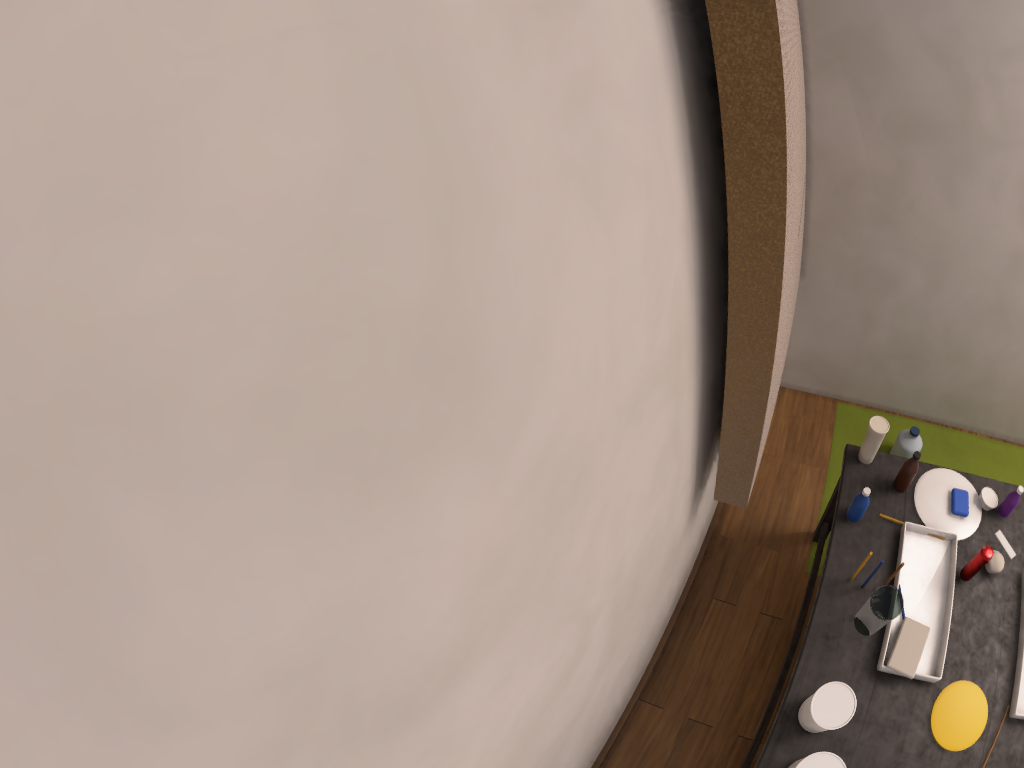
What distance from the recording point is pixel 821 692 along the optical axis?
1.02 m

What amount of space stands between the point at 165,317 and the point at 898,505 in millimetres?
2241

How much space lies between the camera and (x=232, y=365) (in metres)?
0.24

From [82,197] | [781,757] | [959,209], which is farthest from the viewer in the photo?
[959,209]

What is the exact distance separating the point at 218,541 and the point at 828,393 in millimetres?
3478

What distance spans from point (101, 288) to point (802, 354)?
3.33 m

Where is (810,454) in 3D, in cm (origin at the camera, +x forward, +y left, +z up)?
(258.4, -184.8, -43.6)

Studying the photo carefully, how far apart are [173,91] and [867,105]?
2585 mm

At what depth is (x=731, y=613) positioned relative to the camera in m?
2.08

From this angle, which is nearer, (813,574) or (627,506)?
(627,506)

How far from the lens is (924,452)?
227.3cm

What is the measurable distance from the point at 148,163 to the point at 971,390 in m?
3.62

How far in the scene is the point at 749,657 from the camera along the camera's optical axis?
1.89 m

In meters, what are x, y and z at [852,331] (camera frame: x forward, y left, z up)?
(2.426, -2.069, 0.319)

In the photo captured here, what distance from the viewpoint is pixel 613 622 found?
1102mm

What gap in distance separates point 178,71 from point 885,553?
216.3cm

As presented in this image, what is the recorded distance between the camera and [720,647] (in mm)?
1974

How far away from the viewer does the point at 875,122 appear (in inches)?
62.98

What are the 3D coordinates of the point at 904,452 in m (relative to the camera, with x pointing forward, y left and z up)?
(2.185, -2.322, -0.405)

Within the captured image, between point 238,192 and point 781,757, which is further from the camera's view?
point 781,757

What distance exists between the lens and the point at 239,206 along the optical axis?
0.736ft

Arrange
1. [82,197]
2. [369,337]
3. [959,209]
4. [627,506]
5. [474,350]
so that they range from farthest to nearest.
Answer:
[959,209]
[627,506]
[474,350]
[369,337]
[82,197]

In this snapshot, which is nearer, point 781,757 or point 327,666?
point 327,666
